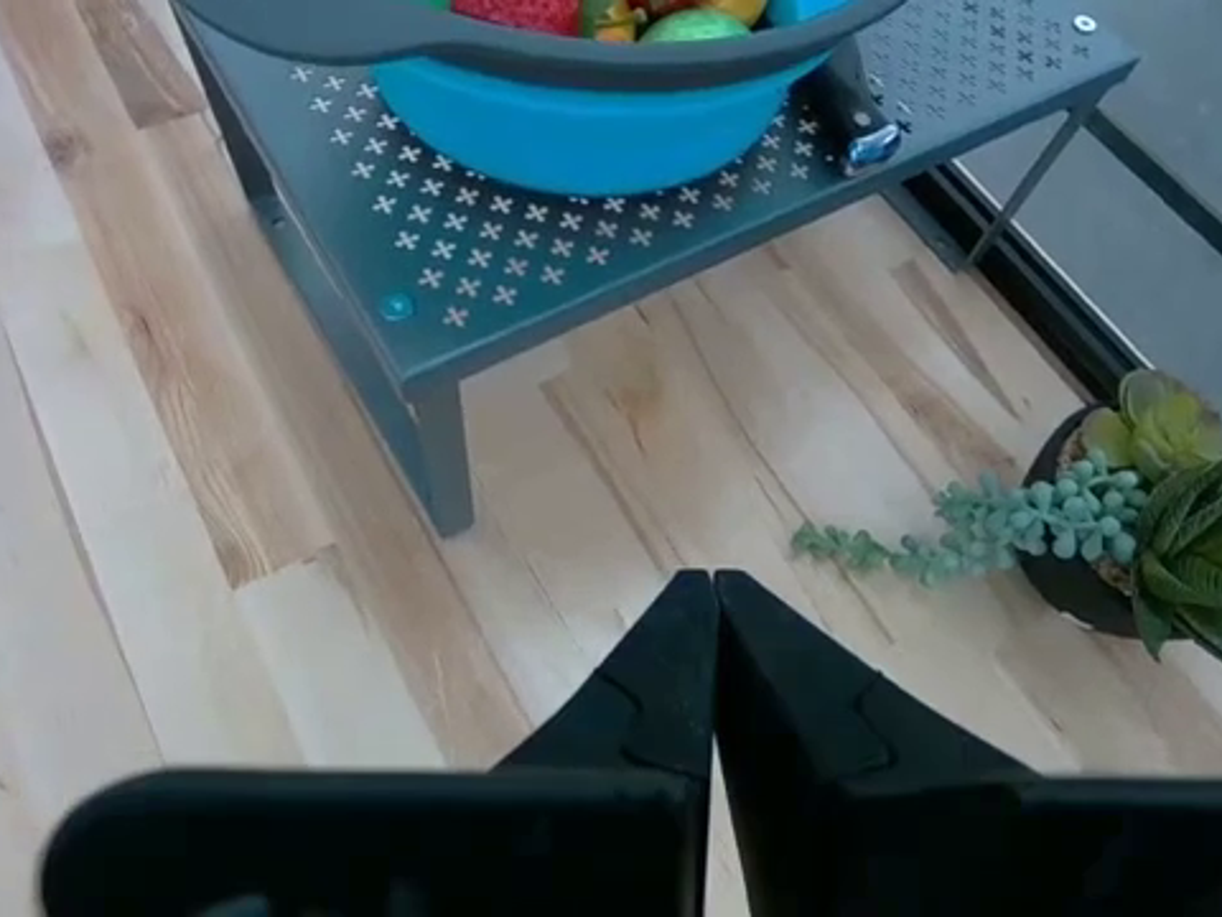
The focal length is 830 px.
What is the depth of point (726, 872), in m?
0.306
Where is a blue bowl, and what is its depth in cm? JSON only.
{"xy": [563, 141], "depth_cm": 22.1}
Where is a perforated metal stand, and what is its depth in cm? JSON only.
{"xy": [449, 266], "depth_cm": 24.8}
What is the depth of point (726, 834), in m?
0.313
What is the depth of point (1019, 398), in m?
0.421
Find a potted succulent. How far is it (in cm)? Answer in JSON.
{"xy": [1151, 538], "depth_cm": 30.1}
